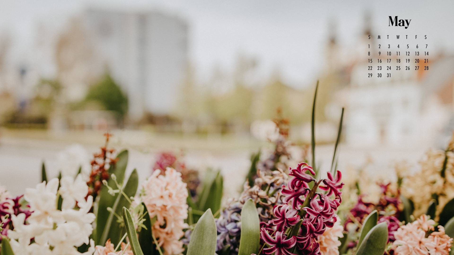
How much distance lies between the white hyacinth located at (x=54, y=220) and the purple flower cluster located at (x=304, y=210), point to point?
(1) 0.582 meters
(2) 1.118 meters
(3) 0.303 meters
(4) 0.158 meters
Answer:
3
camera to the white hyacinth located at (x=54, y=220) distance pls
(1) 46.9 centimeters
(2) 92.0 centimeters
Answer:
1
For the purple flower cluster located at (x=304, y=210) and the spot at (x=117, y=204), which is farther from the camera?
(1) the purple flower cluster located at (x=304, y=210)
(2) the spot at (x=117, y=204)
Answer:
2
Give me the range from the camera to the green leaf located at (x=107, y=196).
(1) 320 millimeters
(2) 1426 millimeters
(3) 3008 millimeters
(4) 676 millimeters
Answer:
4
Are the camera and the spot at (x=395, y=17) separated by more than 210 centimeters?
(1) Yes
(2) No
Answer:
2
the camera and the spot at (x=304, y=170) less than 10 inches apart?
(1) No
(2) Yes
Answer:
1
